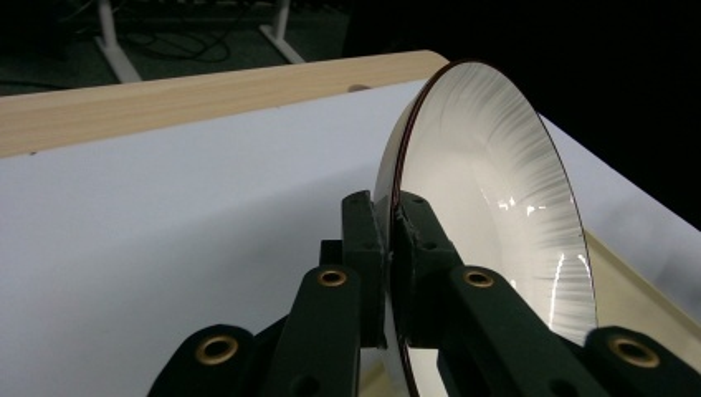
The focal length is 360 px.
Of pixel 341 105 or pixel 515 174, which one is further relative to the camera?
pixel 341 105

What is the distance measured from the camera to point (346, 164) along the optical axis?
35.1cm

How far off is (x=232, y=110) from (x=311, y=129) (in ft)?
0.278

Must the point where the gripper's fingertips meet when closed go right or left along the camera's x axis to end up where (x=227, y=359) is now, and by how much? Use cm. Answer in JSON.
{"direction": "left", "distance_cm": 2.8}

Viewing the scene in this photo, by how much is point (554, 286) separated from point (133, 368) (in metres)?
0.231

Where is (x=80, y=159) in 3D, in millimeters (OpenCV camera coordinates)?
(-197, -29, 260)

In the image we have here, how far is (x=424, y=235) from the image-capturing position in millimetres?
82

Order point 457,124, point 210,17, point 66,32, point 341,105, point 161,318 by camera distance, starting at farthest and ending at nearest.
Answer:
point 210,17
point 66,32
point 341,105
point 161,318
point 457,124

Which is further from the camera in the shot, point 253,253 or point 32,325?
point 253,253

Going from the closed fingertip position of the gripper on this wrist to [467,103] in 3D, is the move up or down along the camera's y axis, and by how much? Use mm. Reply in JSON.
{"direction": "up", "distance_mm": 54}

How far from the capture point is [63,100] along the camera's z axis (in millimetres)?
315

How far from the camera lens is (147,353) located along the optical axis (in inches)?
7.74

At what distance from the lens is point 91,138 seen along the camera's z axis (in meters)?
0.298

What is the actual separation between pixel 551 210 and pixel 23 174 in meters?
0.336

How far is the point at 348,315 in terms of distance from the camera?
0.060 metres

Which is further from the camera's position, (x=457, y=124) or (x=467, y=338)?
(x=457, y=124)

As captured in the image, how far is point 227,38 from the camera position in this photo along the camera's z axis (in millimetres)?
1668

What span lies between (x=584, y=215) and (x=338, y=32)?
1960mm

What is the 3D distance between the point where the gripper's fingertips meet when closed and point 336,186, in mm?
216

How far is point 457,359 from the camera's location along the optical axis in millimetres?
67

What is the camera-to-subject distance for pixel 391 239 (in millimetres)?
91

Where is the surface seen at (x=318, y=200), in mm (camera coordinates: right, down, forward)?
(-28, 2, 309)

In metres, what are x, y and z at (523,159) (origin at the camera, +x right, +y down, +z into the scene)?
(0.095, -0.022, 0.197)

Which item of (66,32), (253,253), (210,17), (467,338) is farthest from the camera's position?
(210,17)

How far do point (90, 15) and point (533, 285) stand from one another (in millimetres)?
1699

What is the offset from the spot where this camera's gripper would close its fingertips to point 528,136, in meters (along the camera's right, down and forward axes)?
(0.087, -0.041, 0.081)

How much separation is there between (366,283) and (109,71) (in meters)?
1.569
